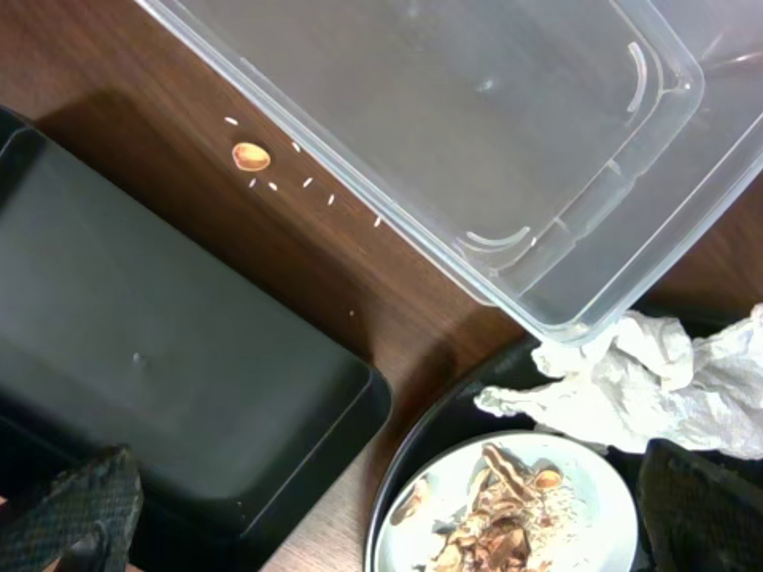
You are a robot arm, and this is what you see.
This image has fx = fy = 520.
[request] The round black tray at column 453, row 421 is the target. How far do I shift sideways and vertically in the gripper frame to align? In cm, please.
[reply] 4.0 cm to the right / 16.1 cm down
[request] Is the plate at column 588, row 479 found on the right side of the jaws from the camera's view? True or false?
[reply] true
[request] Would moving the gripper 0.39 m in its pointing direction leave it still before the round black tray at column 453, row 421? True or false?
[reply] false
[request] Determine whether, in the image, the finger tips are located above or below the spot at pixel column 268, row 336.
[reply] below
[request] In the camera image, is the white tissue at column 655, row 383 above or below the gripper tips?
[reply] above
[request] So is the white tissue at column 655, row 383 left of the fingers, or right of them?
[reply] right
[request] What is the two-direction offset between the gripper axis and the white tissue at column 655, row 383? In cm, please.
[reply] 16.2 cm to the right / 12.0 cm down
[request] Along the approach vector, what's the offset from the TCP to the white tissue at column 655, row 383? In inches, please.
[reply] 7.4 in
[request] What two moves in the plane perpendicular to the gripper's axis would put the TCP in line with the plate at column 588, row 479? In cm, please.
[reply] 13.6 cm to the right / 20.6 cm down
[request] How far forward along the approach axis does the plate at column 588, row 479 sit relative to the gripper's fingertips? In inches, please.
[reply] 7.6 in
